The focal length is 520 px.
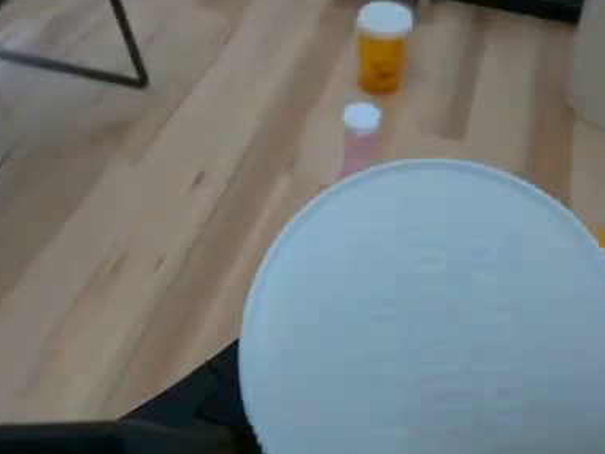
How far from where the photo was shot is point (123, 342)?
0.33m

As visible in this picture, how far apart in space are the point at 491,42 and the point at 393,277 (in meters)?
0.52

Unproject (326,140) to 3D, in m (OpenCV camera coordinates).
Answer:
(0.021, -0.072, 0.429)

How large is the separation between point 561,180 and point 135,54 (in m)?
0.37

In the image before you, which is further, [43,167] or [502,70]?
[502,70]

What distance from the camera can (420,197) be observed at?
0.205 feet

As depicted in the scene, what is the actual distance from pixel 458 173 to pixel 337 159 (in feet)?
1.17

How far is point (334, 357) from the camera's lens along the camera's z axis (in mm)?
57

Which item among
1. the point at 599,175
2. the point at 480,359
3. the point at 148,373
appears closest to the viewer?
the point at 480,359

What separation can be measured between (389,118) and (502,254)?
1.314ft

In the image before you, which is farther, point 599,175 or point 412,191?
point 599,175

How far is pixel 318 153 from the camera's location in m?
0.42

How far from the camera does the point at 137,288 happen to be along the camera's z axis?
0.35 metres

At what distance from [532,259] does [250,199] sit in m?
0.34

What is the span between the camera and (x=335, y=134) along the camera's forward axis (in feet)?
1.42

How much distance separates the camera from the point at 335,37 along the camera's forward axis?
1.689 feet

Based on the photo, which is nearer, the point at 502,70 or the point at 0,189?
the point at 0,189

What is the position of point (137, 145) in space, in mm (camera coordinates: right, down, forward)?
(-132, -66, 431)

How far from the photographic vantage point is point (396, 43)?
41.9cm

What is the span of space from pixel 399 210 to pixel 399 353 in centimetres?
1.7

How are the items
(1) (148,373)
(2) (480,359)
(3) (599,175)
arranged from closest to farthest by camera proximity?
(2) (480,359) → (1) (148,373) → (3) (599,175)

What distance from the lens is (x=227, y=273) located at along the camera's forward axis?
14.04 inches

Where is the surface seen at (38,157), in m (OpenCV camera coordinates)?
(-0.207, -0.055, 0.427)
